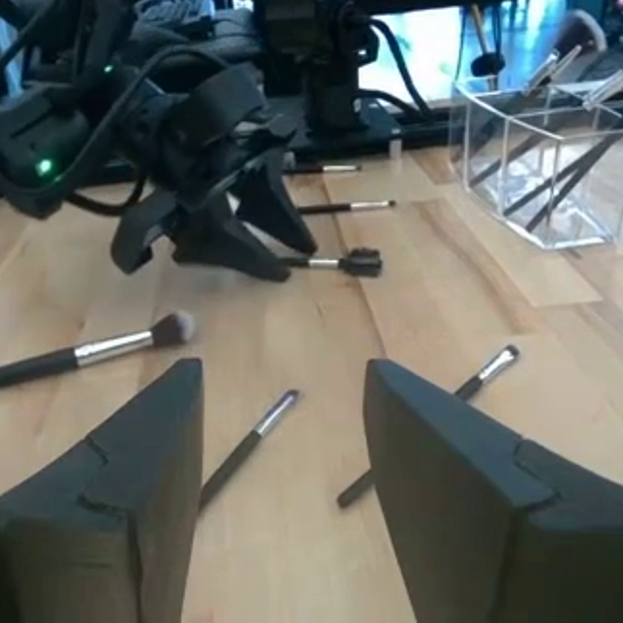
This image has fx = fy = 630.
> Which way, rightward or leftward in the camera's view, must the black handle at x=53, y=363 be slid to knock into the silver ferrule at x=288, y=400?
rightward
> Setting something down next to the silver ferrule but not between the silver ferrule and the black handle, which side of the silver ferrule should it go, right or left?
right
